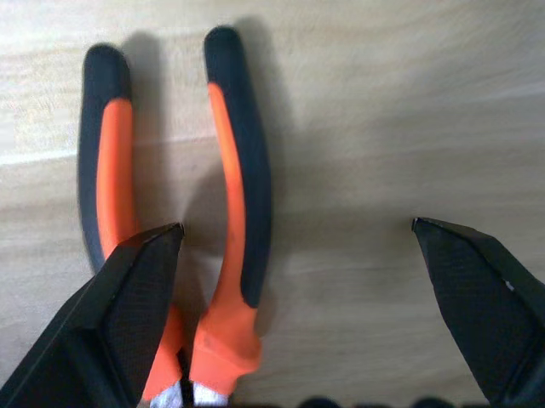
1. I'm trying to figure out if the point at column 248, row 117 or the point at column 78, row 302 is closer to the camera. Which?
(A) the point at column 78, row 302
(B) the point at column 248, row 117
A
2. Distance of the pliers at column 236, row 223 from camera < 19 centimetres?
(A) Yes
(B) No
A
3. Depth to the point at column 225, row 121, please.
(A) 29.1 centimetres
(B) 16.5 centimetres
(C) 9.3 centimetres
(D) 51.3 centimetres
C
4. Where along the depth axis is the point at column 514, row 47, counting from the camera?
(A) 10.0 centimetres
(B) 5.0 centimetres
A
